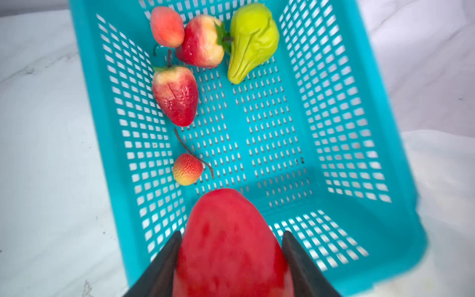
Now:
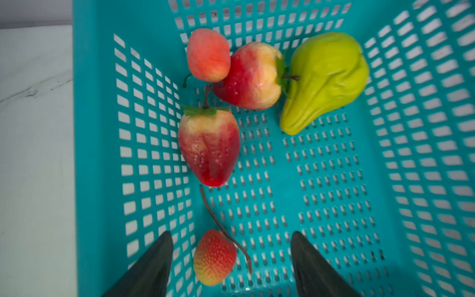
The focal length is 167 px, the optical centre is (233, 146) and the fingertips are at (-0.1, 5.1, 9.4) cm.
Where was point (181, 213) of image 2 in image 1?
[161, 142]
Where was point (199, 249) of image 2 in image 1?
[175, 163]
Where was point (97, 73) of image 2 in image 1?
[91, 41]
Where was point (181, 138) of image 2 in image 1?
[154, 89]
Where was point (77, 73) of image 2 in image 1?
[79, 43]
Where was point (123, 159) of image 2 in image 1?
[117, 104]
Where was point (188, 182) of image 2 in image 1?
[164, 124]
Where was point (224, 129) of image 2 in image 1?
[183, 78]
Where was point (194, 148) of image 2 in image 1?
[164, 94]
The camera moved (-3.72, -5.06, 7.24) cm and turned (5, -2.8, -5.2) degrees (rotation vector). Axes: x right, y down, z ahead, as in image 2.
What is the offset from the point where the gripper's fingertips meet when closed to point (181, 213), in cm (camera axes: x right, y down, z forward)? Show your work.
Match in image 1: (161, 142)
Lens distortion: small, but non-square pixels can throw off triangulation
Estimated depth ≈ 15.2 cm
Right of the camera ≈ -4.7 cm
Down from the camera ≈ 5.7 cm
From the fingertips = (right, down, depth) − fingertips = (-4.7, 5.7, 15.2) − (-0.1, 5.1, 9.4) = (-4.6, 0.6, 5.8) cm
Would closing now pinch that exact spot? no
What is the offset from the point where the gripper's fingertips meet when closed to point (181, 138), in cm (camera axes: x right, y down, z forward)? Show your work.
Match in image 1: (154, 89)
Lens distortion: small, but non-square pixels can throw off triangulation
Estimated depth ≈ 15.0 cm
Right of the camera = (x − centre x) × depth ÷ focal length = (181 − 233) × 15.0 ÷ 167 = -4.7 cm
Down from the camera = (y − centre y) × depth ÷ focal length = (138 − 146) × 15.0 ÷ 167 = -0.7 cm
From the fingertips = (right, down, depth) − fingertips = (-4.7, -0.7, 15.0) − (-0.1, 5.1, 9.4) = (-4.6, -5.8, 5.6) cm
Would closing now pinch that exact spot? no
